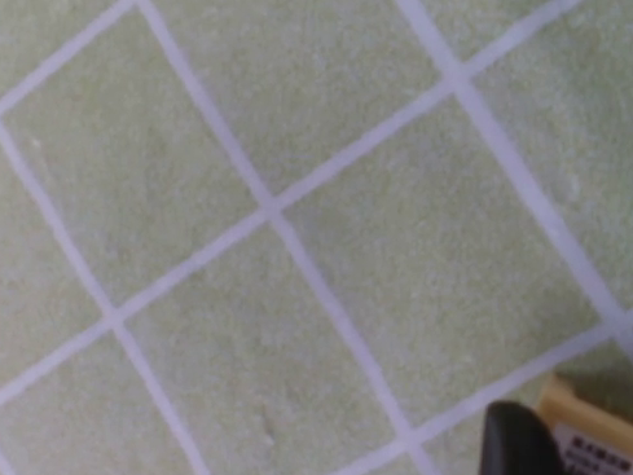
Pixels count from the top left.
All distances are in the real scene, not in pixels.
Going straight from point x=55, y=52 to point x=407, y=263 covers 8 cm.
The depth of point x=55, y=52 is 16 cm.
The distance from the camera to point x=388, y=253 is 14 cm.
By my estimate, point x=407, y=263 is 14 cm from the camera.
